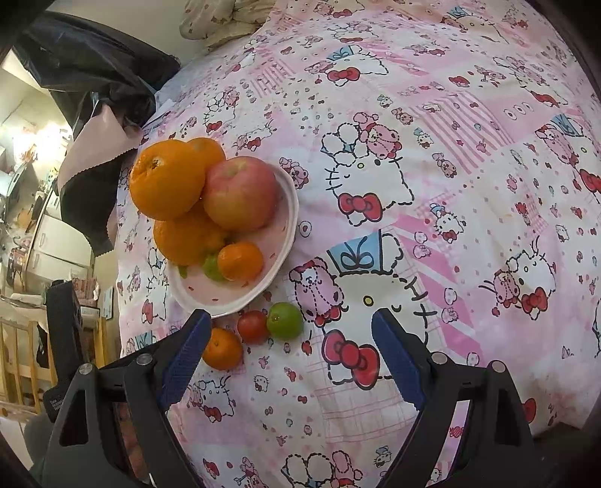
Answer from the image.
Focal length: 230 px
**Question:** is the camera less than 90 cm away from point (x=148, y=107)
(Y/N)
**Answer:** Y

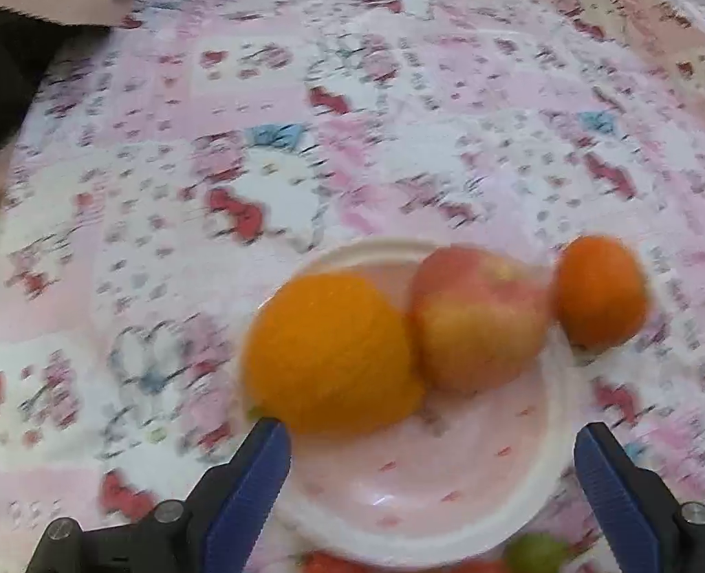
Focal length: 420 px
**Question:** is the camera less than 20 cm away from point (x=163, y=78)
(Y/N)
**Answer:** N

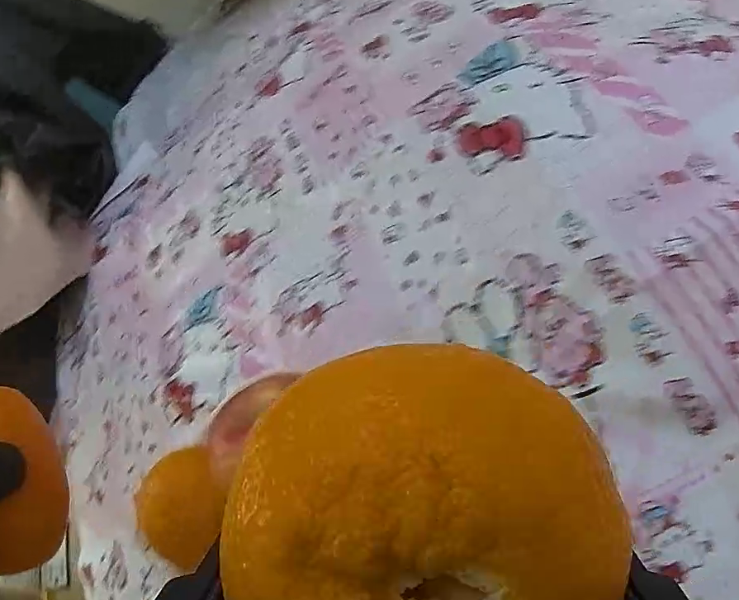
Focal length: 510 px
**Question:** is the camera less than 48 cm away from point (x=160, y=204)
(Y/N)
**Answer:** N

